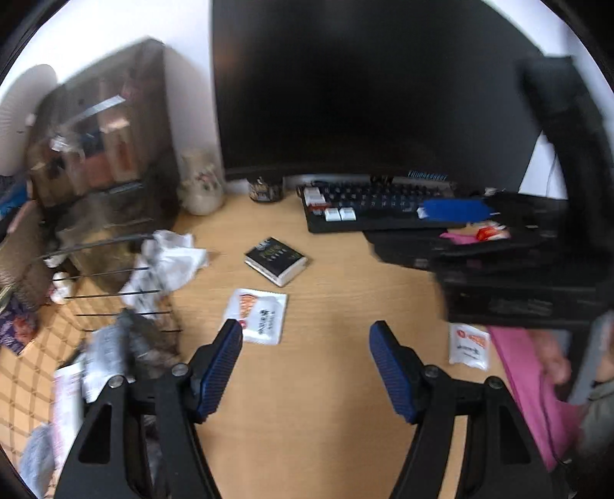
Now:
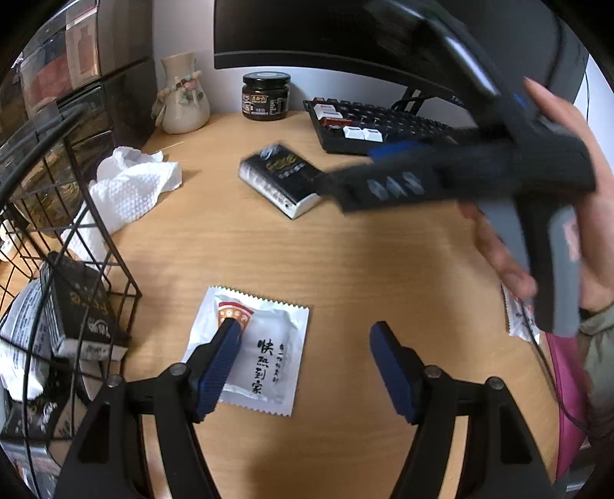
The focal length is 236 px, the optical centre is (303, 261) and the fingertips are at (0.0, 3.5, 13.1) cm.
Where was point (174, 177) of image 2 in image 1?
[204, 259]
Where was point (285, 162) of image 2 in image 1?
[273, 249]
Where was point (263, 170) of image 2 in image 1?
[260, 257]
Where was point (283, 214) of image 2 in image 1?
[274, 284]
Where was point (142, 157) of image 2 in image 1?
[176, 237]
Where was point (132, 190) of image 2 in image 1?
[175, 268]
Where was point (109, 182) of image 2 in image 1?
[157, 260]
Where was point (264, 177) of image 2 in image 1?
[260, 262]
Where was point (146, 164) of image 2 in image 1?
[183, 248]
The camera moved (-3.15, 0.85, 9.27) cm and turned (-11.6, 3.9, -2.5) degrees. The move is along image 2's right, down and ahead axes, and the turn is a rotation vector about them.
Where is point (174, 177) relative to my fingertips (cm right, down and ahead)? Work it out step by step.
In image 1: (204, 259)
Lens distortion: too large to triangulate
Depth by eye ≈ 17.7 cm
Right of the camera ≈ -11.4 cm
Down from the camera ≈ -7.4 cm
Offset = (right, down, depth) − fingertips = (-11.4, -7.4, 17.7) − (0.0, 3.5, 13.1) = (-11.4, -10.9, 4.6) cm
Between the fingers? no
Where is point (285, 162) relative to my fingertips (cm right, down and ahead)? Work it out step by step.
In image 1: (273, 249)
Lens distortion: too large to triangulate
Depth by eye ≈ 17.8 cm
Right of the camera ≈ -1.5 cm
Down from the camera ≈ -8.0 cm
Offset = (right, down, depth) − fingertips = (-1.5, -8.0, 17.8) − (0.0, 3.5, 13.1) = (-1.5, -11.5, 4.7) cm
Between the fingers? no
